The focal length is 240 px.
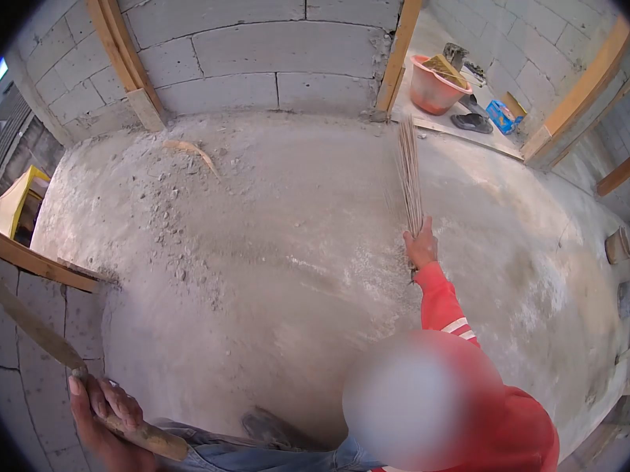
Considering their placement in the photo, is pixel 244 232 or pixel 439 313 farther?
pixel 244 232

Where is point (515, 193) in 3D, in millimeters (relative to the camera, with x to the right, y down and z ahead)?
(863, -189, 771)

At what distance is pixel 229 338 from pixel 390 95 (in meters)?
0.93

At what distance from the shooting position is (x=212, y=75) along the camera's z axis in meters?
0.67

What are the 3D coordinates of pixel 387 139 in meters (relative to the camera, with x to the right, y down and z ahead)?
(0.264, -0.358, 0.812)

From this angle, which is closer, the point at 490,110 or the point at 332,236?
the point at 332,236

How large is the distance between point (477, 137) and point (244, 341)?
1213 millimetres

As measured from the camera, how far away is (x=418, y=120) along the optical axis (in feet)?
2.80

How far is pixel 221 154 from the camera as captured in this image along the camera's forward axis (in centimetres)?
78.6

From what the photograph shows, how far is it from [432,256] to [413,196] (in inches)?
7.09

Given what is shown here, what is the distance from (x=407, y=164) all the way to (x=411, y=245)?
0.26 metres

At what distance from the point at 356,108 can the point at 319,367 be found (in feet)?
2.86

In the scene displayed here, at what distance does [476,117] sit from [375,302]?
3.394ft

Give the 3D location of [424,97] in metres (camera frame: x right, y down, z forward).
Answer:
(0.444, -0.579, 0.810)

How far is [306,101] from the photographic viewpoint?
798 millimetres

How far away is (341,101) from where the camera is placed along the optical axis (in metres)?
0.79

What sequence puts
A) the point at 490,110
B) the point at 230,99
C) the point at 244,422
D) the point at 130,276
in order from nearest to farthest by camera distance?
1. the point at 244,422
2. the point at 130,276
3. the point at 230,99
4. the point at 490,110

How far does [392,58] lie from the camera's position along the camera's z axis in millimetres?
583

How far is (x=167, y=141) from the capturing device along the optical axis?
0.82 meters

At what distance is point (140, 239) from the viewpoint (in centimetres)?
68.1

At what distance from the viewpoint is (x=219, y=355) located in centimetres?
56.2

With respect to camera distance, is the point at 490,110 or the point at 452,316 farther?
the point at 490,110

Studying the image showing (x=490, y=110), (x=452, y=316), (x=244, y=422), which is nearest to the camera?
(x=452, y=316)
